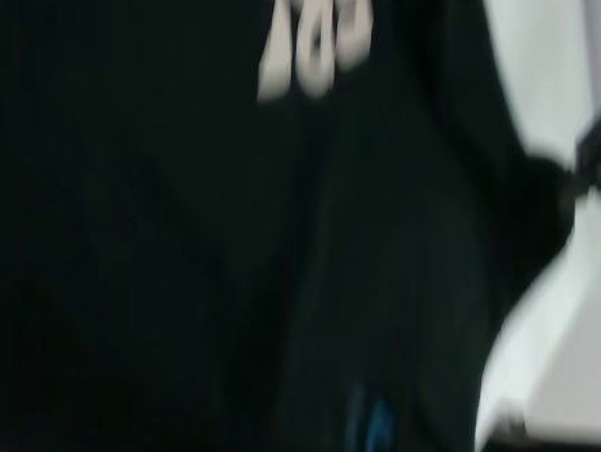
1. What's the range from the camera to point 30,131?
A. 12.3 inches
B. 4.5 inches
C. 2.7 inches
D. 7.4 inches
D.
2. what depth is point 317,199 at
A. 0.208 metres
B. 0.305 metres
B.
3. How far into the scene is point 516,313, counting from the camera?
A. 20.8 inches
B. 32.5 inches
A.
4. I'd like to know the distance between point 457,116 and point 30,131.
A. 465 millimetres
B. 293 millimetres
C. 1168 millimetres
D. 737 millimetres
B.
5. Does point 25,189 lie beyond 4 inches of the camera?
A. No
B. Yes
B.
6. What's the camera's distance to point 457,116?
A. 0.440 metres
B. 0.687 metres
A.
